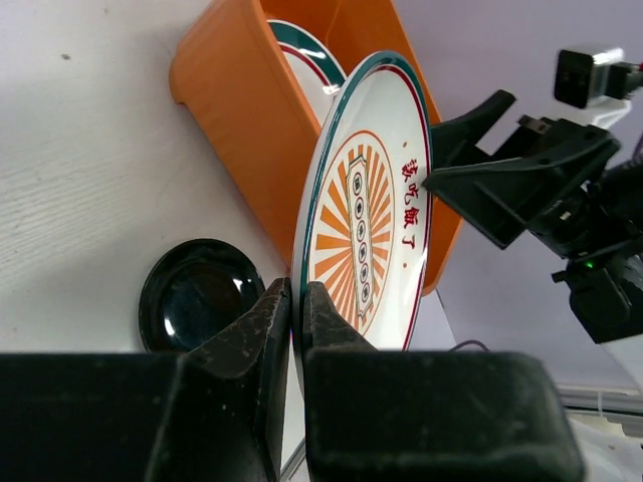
Operator: Which one is closer up, point (289, 299) or point (93, 225)?
Robot: point (289, 299)
Operator: Tell which is farther away: point (383, 39) or point (169, 16).
Robot: point (383, 39)
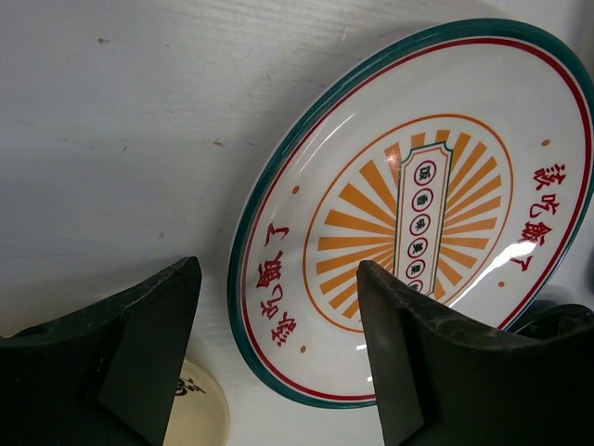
Operator: Which one is closer up, point (466, 232) or point (362, 297)?
Robot: point (362, 297)
Operator: Tell which is farther away: point (59, 413) or point (470, 127).
Robot: point (470, 127)
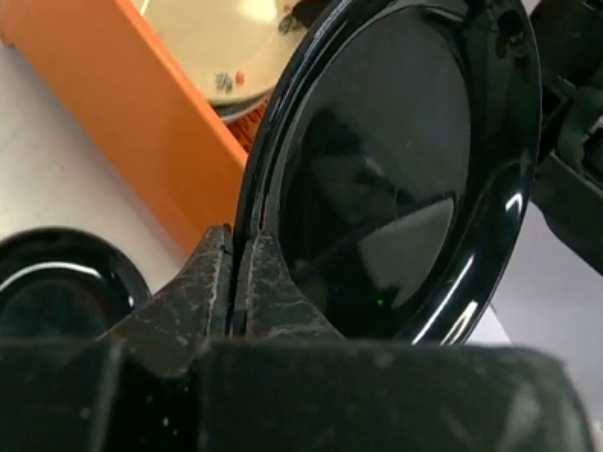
Operator: Which one is closer up, point (89, 75) or point (235, 379)?
Robot: point (235, 379)
Operator: Tell which is farther away: point (597, 113) or point (530, 306).
Robot: point (530, 306)
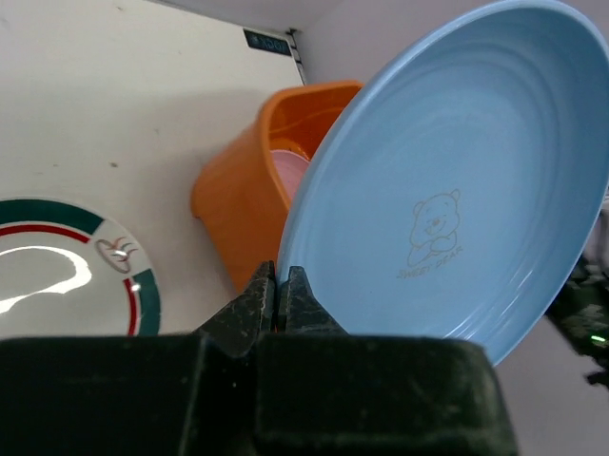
Operator: Which one is closer up, point (147, 96) or point (358, 280)?
Robot: point (358, 280)
Operator: Tell which is farther away: point (138, 195) or point (538, 106).
Robot: point (138, 195)
